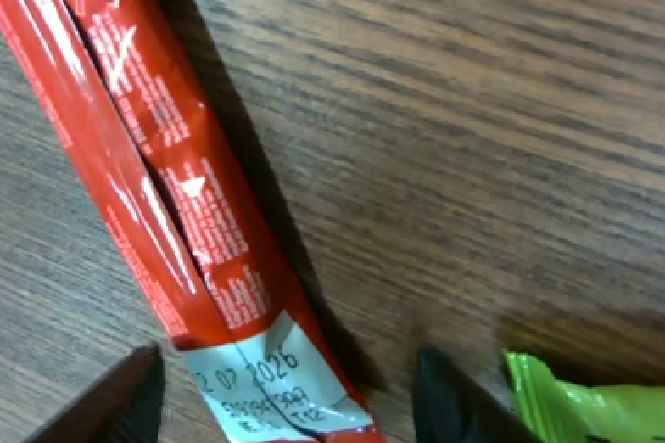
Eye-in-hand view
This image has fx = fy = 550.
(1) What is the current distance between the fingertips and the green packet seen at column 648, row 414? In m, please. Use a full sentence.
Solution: Measured from the fingertips, the green packet seen at column 648, row 414 is 0.053 meters away.
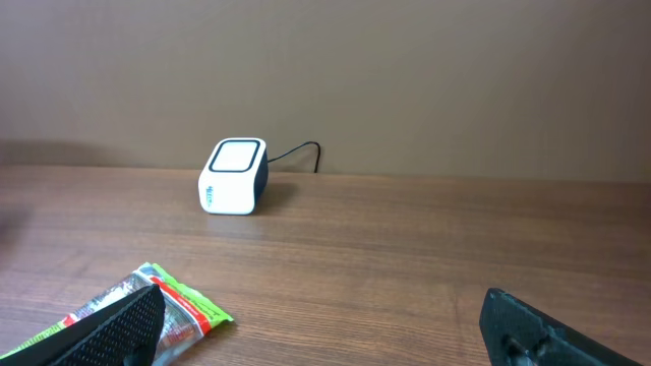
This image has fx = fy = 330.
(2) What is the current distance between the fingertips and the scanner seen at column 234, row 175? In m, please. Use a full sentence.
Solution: Measured from the fingertips, the scanner seen at column 234, row 175 is 0.428 meters away.
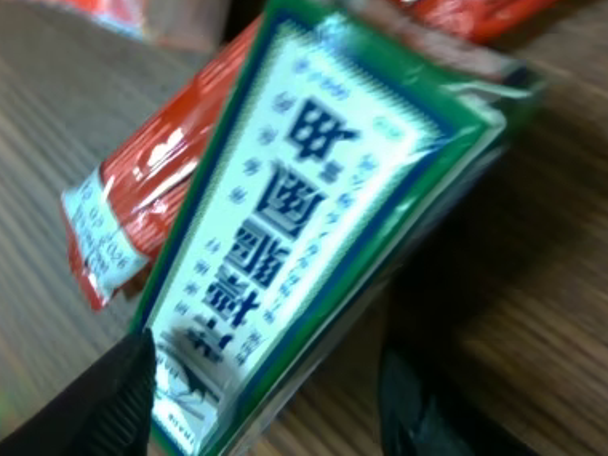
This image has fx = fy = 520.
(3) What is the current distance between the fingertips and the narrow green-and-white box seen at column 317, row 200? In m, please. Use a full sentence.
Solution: Measured from the fingertips, the narrow green-and-white box seen at column 317, row 200 is 0.040 meters away.
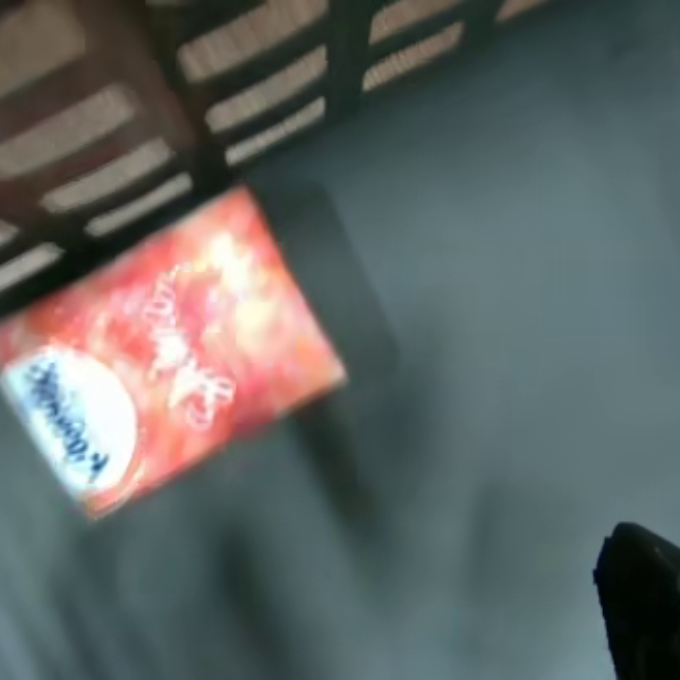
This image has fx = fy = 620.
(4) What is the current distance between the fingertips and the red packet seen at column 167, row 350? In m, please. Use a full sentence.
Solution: Measured from the fingertips, the red packet seen at column 167, row 350 is 0.083 meters away.
